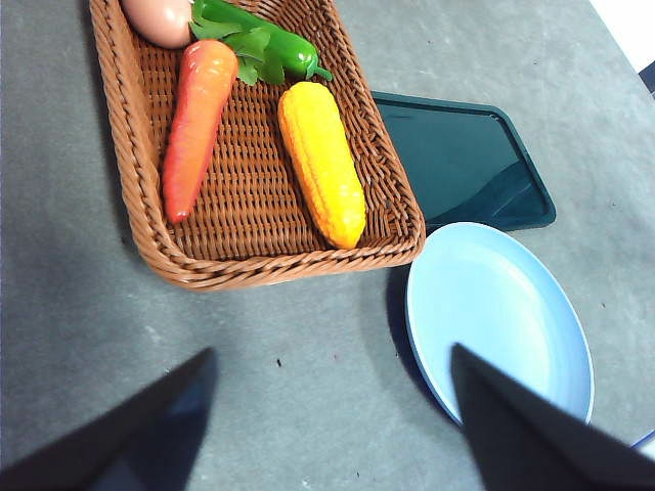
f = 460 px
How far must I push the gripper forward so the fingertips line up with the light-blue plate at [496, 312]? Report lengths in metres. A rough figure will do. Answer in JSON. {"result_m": 0.27}
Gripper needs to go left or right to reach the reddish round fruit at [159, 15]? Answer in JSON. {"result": "left"}
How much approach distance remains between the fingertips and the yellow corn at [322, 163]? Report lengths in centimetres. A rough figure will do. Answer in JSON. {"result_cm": 23}
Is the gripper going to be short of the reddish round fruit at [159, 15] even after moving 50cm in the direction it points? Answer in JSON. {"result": false}
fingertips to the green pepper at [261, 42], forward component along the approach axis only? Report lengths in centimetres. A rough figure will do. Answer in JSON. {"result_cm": 30}
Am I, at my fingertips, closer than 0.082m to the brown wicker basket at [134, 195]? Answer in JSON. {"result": false}
